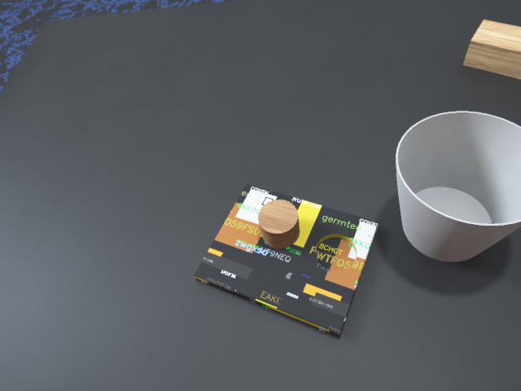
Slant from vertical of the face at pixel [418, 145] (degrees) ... 11 deg
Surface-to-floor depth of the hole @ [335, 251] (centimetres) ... 0.5 cm
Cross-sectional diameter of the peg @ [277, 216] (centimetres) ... 2.8 cm
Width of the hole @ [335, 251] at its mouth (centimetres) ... 2.9 cm
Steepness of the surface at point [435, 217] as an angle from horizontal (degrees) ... 81 deg
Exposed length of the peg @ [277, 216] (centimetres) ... 2.1 cm
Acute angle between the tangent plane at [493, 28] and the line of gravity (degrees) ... 90 deg
